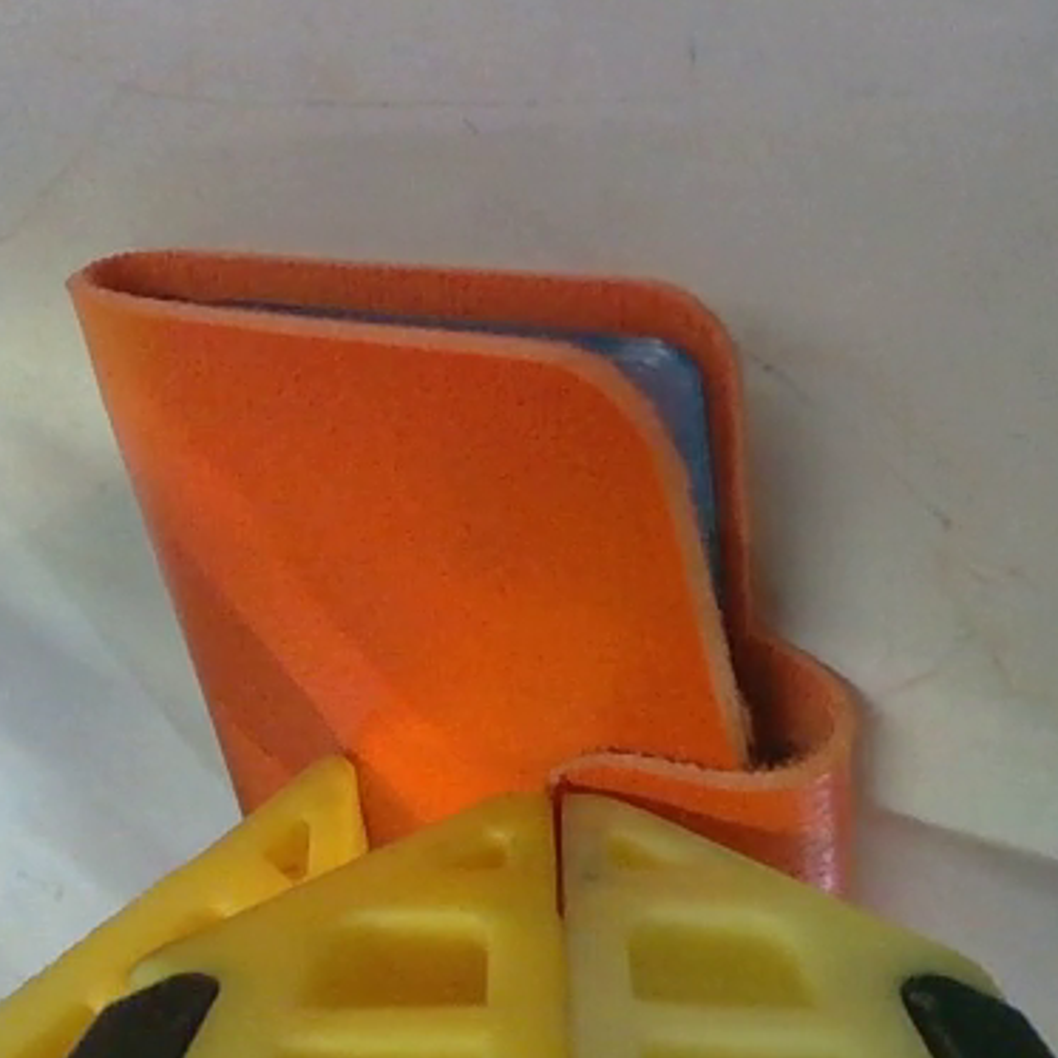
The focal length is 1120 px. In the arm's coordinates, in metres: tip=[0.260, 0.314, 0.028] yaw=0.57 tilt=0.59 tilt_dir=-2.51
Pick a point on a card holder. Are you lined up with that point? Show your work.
Card holder: at (438, 568)
Spot straight below the gripper: (656, 737)
Error right in the image ≈ -0.015 m
Error up in the image ≈ 0.021 m
Image right, in the arm's axes = (cos(yaw), sin(yaw)) = (cos(0.57), sin(0.57)) = (0.842, 0.540)
Image up, in the arm's axes = (-sin(yaw), cos(yaw)) = (-0.540, 0.842)
Move = error right × image right + error up × image up = -0.015 × (0.842, 0.540) + 0.021 × (-0.540, 0.842) = (-0.024, 0.010) m
Goal = tip + move = (0.260, 0.314) + (-0.024, 0.010) = (0.236, 0.324) m
Distance to move = √((-0.024)² + 0.010²) = 0.026 m
Lined up (within 0.02 m)? 0.026 ≥ 0.02, so no
